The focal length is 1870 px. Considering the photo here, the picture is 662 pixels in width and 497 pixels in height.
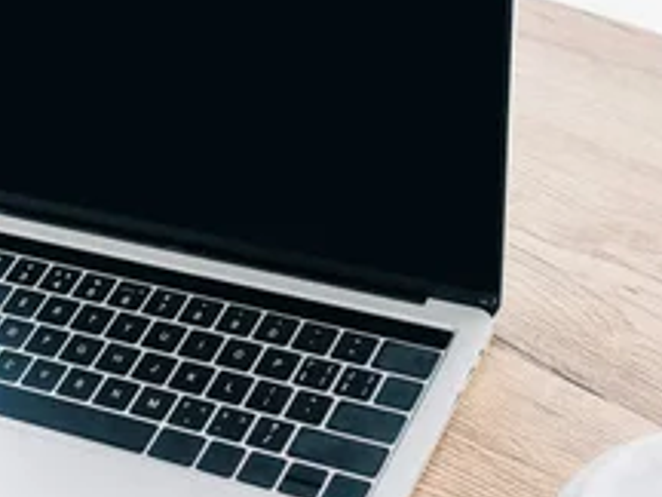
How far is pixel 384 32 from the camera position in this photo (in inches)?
34.8

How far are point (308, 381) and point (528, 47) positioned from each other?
327 millimetres

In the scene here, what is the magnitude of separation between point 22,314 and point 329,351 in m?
0.17

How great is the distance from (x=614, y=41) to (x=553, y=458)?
336 millimetres

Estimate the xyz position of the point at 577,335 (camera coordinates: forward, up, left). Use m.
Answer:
(0.97, -0.04, -0.12)

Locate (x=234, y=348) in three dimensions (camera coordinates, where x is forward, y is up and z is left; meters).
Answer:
(0.94, -0.05, 0.05)

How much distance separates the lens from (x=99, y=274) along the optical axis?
99 centimetres

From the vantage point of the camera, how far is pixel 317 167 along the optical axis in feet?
3.07

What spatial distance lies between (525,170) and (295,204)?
0.18 meters

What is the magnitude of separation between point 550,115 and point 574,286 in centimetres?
14

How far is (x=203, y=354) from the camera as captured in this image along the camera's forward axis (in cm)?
94

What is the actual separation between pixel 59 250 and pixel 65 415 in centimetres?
12

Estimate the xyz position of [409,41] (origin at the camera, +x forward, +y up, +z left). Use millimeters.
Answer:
(880, 95, -35)

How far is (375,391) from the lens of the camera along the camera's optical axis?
3.00 feet

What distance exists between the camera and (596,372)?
950mm

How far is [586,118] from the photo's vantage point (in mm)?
1100

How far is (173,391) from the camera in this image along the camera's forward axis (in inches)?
36.4

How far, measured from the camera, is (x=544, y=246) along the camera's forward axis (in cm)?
103
